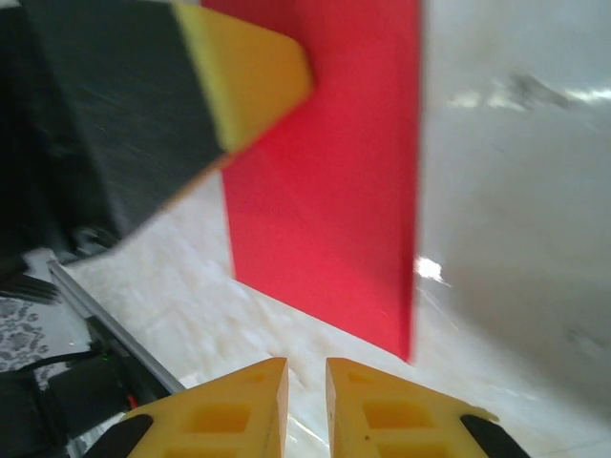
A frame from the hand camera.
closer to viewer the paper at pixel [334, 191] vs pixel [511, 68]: Pixel [511, 68]
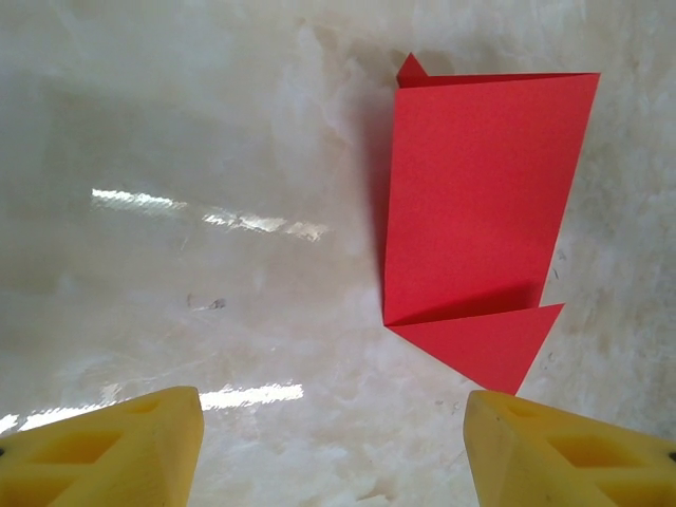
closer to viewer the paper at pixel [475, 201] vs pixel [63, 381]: Pixel [63, 381]
